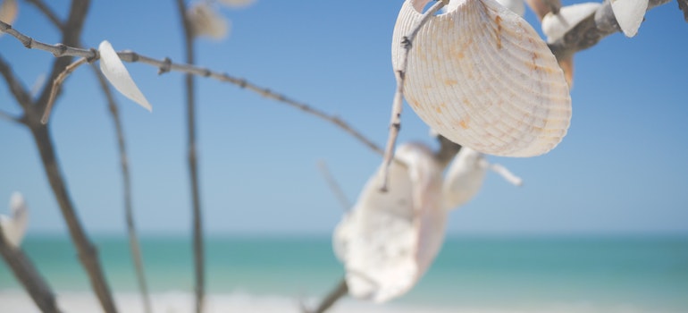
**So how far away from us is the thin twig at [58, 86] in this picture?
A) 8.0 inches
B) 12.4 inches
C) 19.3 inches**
B) 12.4 inches

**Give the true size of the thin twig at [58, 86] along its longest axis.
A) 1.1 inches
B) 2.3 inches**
A) 1.1 inches

